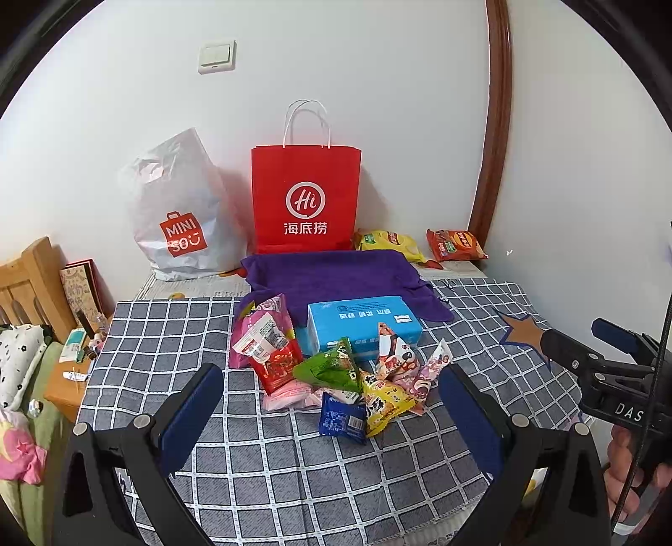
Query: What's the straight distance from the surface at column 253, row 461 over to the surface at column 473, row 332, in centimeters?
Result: 41.7 centimeters
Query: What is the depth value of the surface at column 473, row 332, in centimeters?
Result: 42.5 centimeters
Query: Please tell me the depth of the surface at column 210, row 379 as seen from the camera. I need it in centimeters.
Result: 9.1 centimeters
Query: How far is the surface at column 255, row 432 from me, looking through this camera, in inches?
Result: 10.2 inches
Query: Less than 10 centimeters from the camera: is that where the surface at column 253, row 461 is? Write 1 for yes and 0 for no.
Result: 0
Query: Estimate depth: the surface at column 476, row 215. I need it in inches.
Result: 29.5 inches
